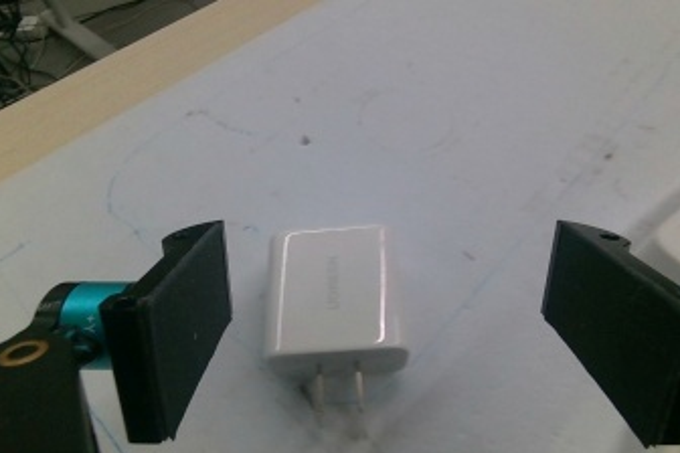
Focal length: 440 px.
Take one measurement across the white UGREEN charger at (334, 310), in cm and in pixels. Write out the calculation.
Actual size ≈ 5.1 cm
Edge pixels: (330, 230), (338, 375)
Apparent size = √((338 - 330)² + (375 - 230)²) = 145 px
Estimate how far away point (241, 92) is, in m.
0.249
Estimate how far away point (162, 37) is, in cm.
30.0
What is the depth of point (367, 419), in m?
0.151
